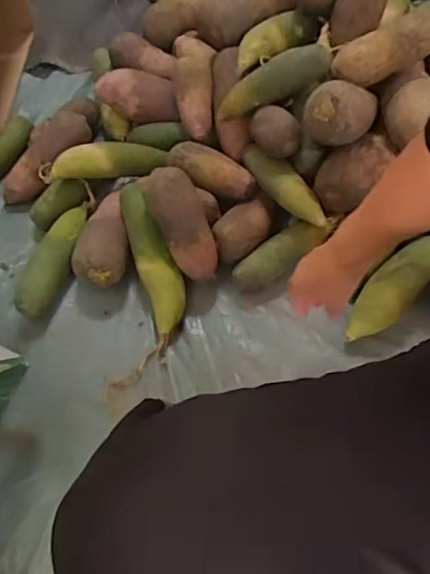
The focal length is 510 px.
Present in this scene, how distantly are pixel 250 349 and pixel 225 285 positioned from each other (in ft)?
0.34

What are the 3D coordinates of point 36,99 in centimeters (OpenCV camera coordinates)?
(-37.0, -38.7, 105.5)

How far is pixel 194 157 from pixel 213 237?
14.5 cm

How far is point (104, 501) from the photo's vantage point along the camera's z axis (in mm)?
247

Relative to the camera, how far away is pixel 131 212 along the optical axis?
716 mm

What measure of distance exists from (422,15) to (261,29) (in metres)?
0.23

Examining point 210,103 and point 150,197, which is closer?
point 150,197

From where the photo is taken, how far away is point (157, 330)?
2.325 ft

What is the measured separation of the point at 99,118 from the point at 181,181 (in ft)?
1.02

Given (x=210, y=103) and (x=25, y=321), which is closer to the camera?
(x=25, y=321)

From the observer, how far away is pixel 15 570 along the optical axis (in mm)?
564

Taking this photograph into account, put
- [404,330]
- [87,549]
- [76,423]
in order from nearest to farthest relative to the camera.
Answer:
[87,549] < [76,423] < [404,330]

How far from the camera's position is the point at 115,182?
33.48 inches

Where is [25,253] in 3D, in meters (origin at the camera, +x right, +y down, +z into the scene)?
(-0.298, -0.052, 0.790)

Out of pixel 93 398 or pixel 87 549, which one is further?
pixel 93 398

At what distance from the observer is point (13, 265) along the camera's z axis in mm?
782

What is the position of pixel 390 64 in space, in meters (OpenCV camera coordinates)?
(0.234, -0.298, 0.697)

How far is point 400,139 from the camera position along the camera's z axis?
2.288 feet

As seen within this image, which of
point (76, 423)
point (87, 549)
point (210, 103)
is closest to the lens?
point (87, 549)

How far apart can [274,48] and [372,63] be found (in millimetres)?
170

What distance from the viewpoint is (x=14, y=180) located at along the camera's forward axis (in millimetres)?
831

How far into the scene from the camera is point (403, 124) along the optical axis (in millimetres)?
684

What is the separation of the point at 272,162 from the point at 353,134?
12.5 cm
